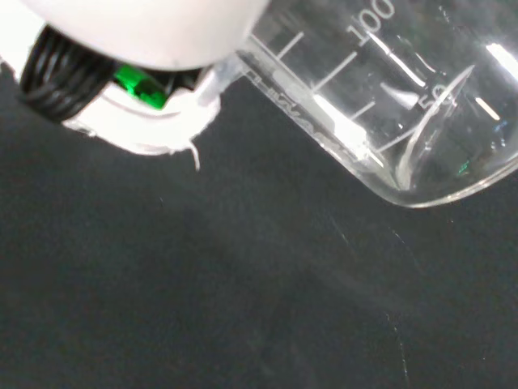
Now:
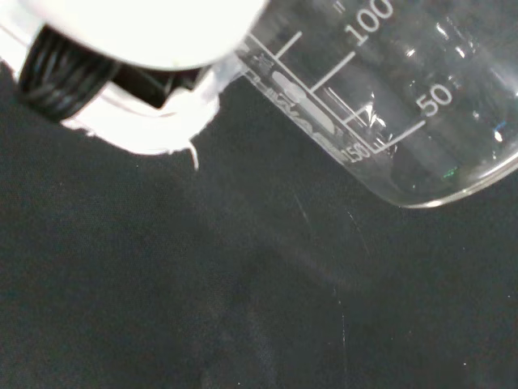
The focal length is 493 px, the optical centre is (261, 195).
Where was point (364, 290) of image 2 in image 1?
[422, 314]
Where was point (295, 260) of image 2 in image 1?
[338, 285]
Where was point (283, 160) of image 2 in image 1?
[313, 182]
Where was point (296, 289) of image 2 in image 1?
[343, 317]
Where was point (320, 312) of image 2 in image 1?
[373, 341]
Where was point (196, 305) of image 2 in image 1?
[232, 339]
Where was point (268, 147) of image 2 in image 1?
[295, 170]
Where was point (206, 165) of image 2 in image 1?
[232, 194]
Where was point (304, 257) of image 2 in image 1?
[348, 281]
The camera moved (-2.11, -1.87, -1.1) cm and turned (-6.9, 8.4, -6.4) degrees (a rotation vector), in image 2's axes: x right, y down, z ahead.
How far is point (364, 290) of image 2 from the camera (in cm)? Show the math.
Same point in image 1: (422, 314)
Lens distortion: small
Without the rotation = (422, 314) rotated by (6.9, -8.4, 6.4) degrees = (332, 262)
Shift in x = 332 - 364 = -32 px
Pixels from centre = 332 - 261 = 71 px
Depth = (focal length * move right - pixels from centre * move ahead) / shift = (493 * (-2.11) - 71 * (-1.1)) / (-32) = (-1040.23 - (-78.1)) / (-32) = -962.13 / (-32) = 30.1 cm
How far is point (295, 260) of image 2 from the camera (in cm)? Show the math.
Same point in image 1: (338, 285)
Lens distortion: small
Without the rotation = (338, 285) rotated by (6.9, -8.4, 6.4) degrees = (258, 228)
Shift in x = 258 - 295 = -37 px
Pixels from centre = 258 - 261 = -3 px
Depth = (focal length * move right - pixels from centre * move ahead) / shift = (493 * (-2.11) - (-3) * (-1.1)) / (-37) = (-1040.23 - 3.3) / (-37) = -1043.53 / (-37) = 28.2 cm
